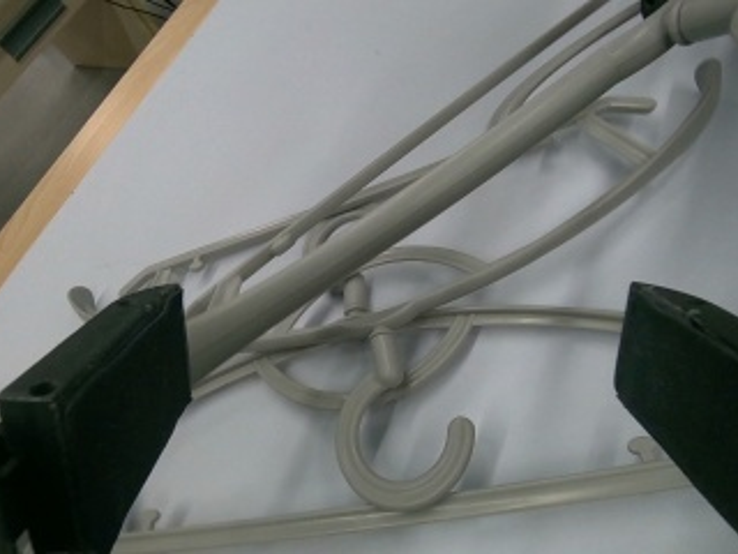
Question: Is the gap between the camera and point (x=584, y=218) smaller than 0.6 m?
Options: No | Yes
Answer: Yes

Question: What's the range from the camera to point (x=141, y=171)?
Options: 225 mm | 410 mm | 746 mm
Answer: 410 mm

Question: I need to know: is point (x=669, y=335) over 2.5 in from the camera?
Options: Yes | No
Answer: Yes

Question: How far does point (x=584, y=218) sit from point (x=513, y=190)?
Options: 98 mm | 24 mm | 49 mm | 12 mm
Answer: 49 mm

